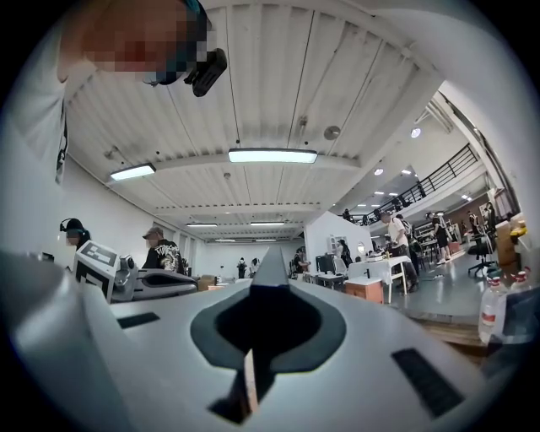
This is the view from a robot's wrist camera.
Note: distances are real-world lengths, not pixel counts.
How far is it from the point at (181, 224) over to the point at (296, 105)?
5.78 metres

Report the point-to-point distance between the point at (253, 189) and the point at (167, 203).
2.79 metres

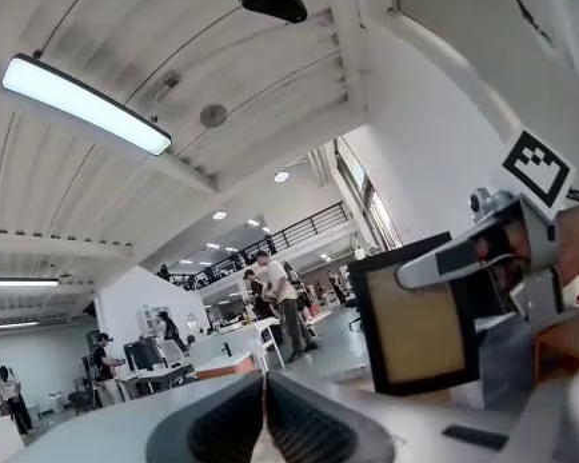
How far is it from the point at (335, 107) over to the point at (220, 362)?
3.27 metres

Report the point-to-point distance between the point at (303, 199) and the point at (164, 231).
3.65 metres

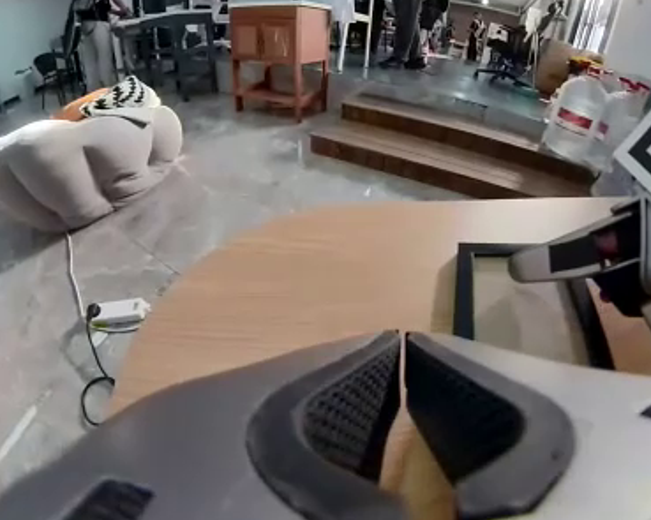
How far is it from the point at (551, 57) over to the point at (556, 141)?
2.03 metres

Report the point-to-point distance between the point at (177, 55) and the point at (558, 57).
4.01 metres

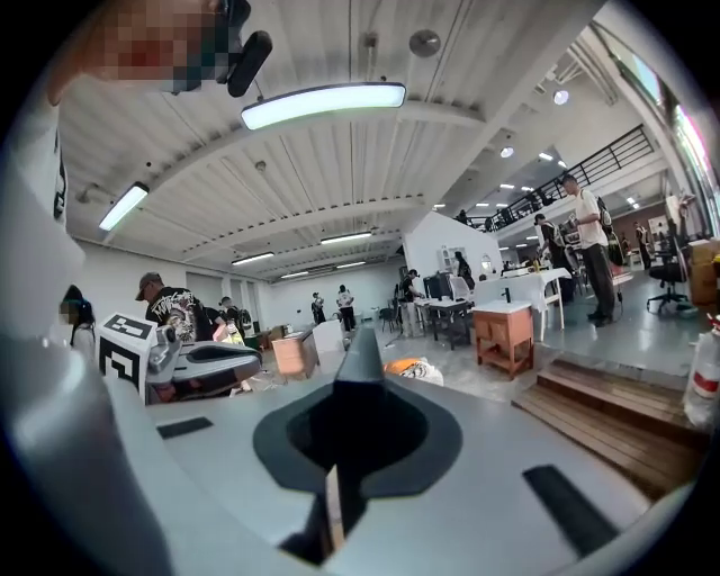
How far is it from the point at (466, 231) over to the point at (515, 313)?
4.56 metres

Report the point-to-point distance between the point at (451, 259) and the point at (287, 266).
5.17 metres

